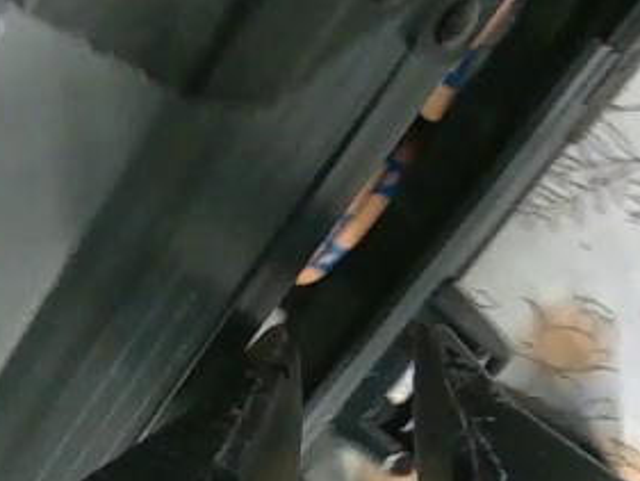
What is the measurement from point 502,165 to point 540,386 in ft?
0.303

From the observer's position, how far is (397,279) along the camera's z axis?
0.508ft

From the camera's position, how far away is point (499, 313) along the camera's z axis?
0.737ft

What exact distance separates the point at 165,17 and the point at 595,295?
0.485ft

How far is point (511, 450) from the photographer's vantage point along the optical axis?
9.4cm

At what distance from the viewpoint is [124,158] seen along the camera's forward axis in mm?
103

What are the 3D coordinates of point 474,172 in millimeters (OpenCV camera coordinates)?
(23, -10, 146)

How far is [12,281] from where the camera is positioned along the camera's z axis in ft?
0.352

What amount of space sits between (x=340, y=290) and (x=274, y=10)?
68 mm

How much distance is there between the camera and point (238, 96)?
10.1 cm

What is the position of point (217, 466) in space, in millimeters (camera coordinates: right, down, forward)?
(-9, 21, 91)

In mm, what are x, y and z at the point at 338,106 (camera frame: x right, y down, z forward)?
(2, -15, 109)

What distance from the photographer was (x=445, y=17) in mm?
106

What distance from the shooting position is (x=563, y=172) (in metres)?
0.213

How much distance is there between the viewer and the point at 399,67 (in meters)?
0.109
